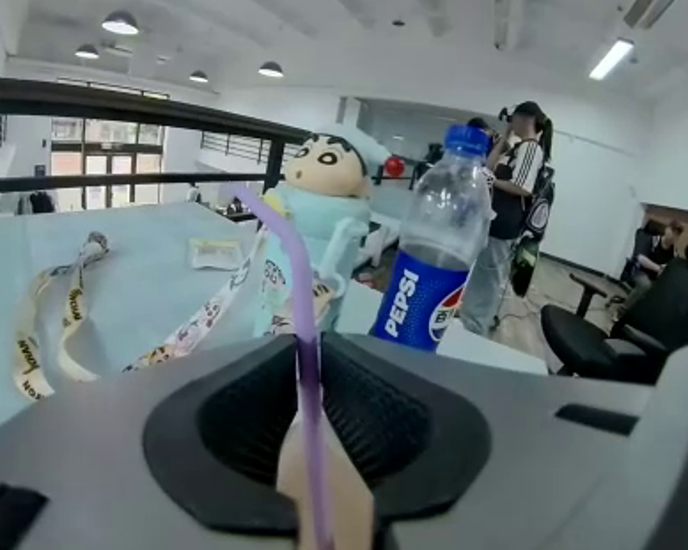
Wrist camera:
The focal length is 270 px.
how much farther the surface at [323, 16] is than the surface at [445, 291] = 12.5 feet
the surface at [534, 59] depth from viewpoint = 11.3 feet
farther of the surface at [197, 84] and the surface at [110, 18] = The surface at [197, 84]
